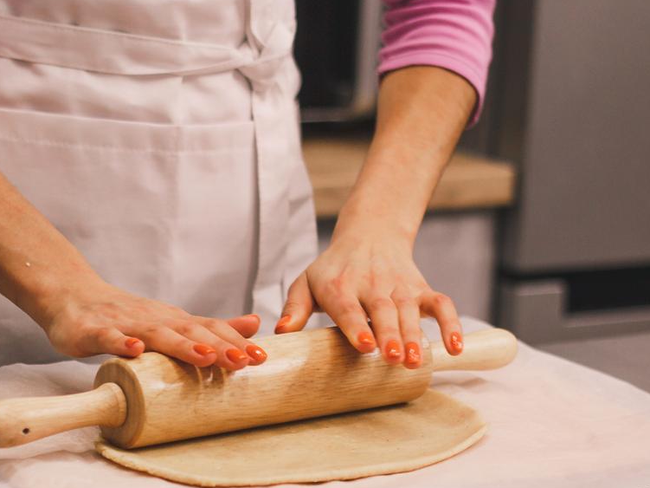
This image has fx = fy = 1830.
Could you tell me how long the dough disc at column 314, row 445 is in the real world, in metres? 0.286 m
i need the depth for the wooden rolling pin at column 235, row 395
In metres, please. 1.372 m
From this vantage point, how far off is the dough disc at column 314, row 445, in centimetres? 138.2 cm
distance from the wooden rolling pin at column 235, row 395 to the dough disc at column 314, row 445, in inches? 2.8 in
